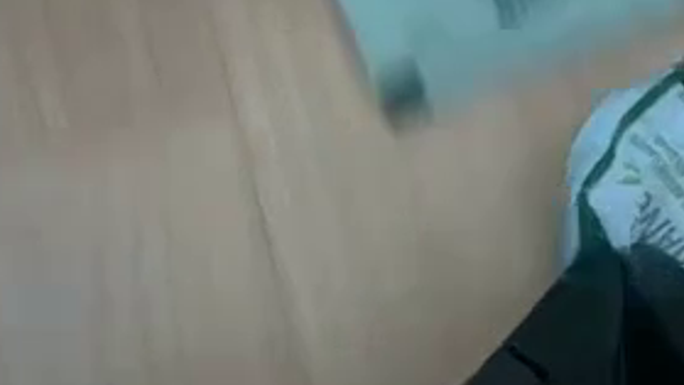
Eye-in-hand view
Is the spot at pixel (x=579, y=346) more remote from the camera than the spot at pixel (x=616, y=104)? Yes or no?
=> no
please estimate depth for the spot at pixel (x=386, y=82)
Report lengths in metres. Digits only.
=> 0.108
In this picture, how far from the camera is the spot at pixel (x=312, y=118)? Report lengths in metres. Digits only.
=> 0.109
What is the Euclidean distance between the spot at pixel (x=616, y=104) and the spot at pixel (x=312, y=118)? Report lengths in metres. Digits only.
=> 0.041
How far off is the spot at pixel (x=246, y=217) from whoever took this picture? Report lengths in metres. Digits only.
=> 0.109
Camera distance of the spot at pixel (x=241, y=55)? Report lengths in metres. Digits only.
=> 0.112
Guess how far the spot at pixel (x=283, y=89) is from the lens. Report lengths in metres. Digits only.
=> 0.110
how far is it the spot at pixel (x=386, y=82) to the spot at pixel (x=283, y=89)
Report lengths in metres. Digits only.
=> 0.014
